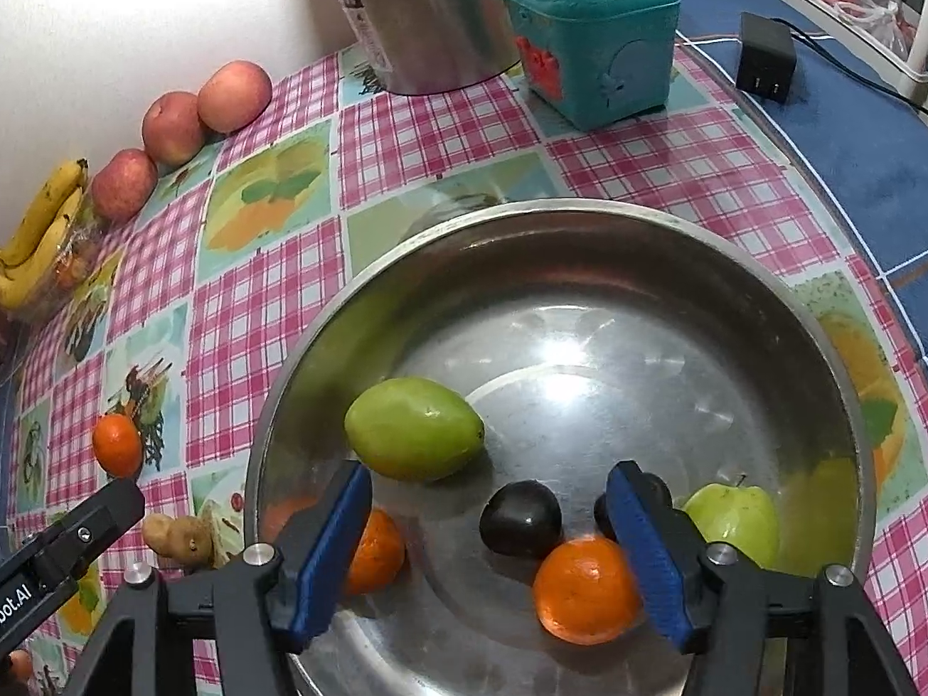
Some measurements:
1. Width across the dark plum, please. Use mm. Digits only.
28
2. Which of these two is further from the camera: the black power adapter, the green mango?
black power adapter
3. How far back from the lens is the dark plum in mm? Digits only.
135
